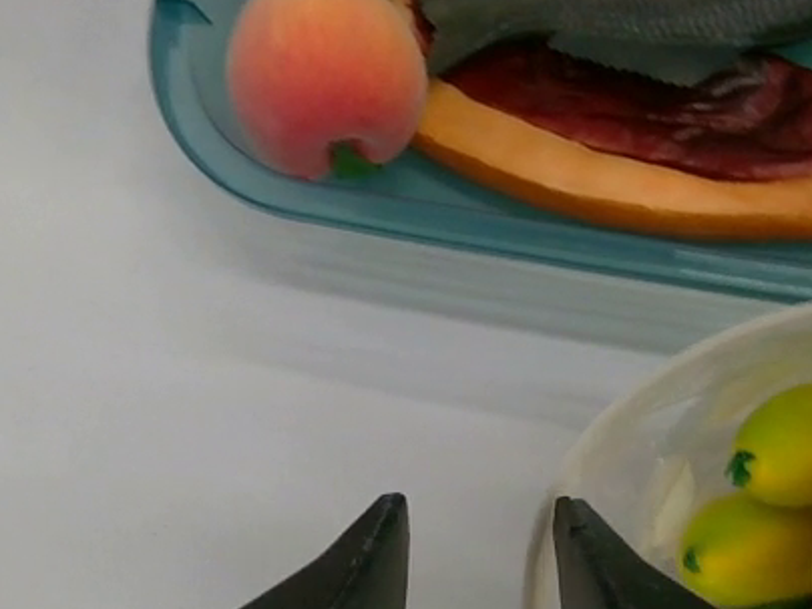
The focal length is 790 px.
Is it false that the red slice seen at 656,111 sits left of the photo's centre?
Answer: yes
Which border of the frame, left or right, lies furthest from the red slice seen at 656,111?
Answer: left
